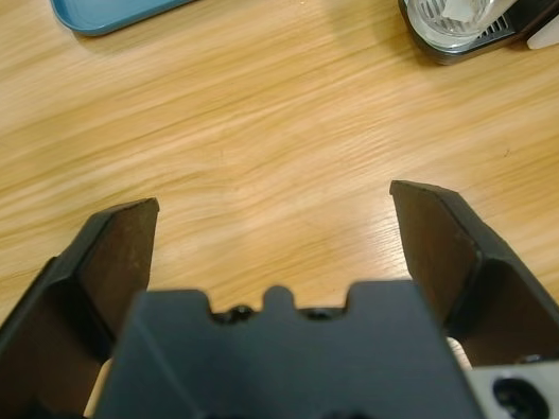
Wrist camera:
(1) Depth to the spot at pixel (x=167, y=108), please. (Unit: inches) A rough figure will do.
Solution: 11
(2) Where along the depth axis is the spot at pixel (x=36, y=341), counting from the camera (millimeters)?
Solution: 63
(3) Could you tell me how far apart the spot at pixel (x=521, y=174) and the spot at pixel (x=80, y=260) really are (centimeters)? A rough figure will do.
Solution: 32
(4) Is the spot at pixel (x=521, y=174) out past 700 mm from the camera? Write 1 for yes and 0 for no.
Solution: 0
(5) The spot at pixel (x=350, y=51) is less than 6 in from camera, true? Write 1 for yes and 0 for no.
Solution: 0
